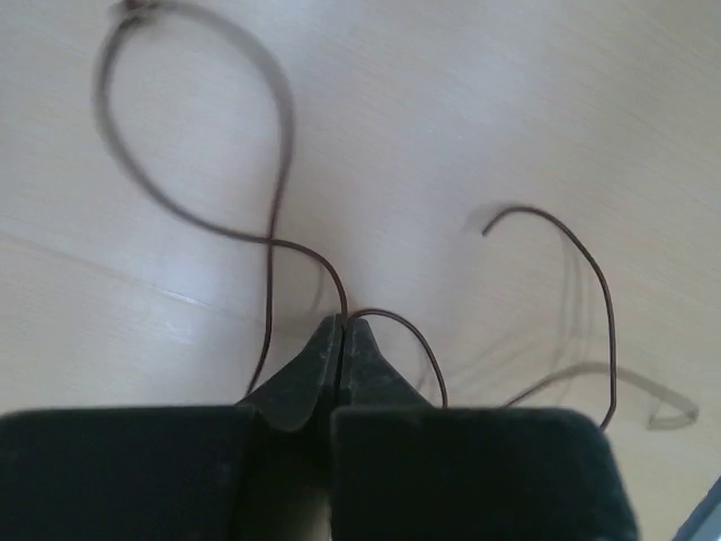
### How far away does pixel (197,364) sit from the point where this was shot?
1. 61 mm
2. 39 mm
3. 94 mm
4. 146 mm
4.

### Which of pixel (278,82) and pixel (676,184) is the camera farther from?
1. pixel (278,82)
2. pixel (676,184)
2.

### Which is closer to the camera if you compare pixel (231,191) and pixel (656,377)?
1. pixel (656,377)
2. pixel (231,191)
2.

